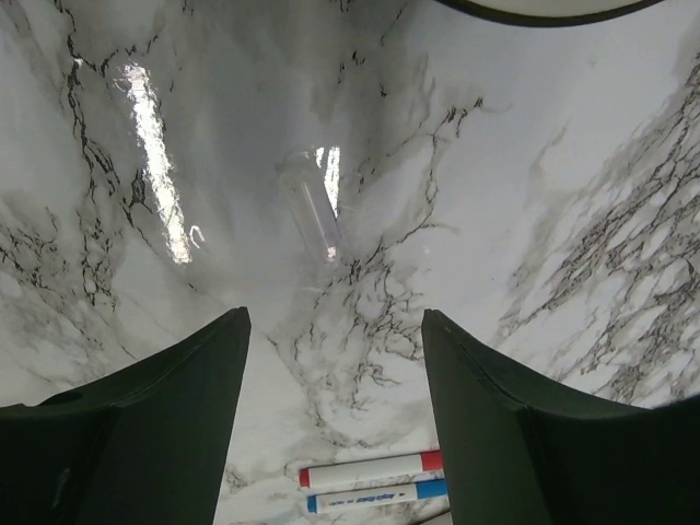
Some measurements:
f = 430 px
Query: Say which is more distant from the camera: pixel (38, 258) or pixel (207, 419).
Result: Pixel (38, 258) is farther.
Query: How far away does pixel (287, 155) sit from the point where this was shot?
Result: It's about 150 mm away.
Query: Based on this photo, what's the distance between pixel (313, 21) and pixel (207, 419)?
Result: I get 114 mm.
Query: Is the distance from the camera to pixel (61, 268) smaller than the distance from the camera to pixel (66, 130)? Return a boolean.
Result: False
Query: Please give distance of pixel (61, 268) from pixel (38, 258).
Result: ~8 mm
Query: Give the depth of pixel (313, 21) relative to the camera.
Result: Roughly 124 mm from the viewpoint.
